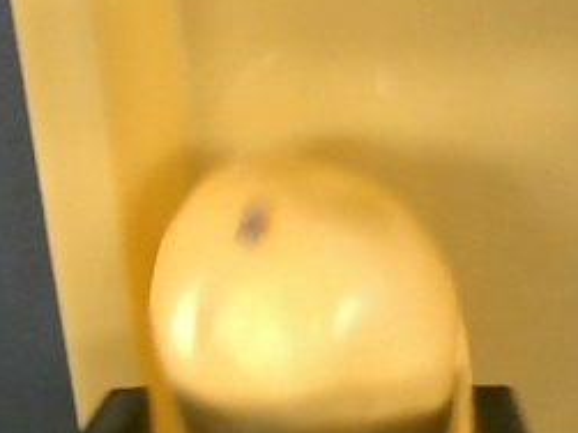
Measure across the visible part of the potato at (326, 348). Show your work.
Actual span: about 5.4 cm
Edges: (153, 348), (468, 348)
Span in the image = 468 - 153 = 315 px
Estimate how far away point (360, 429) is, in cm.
14.4
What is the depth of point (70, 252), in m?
0.174
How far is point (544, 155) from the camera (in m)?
0.192
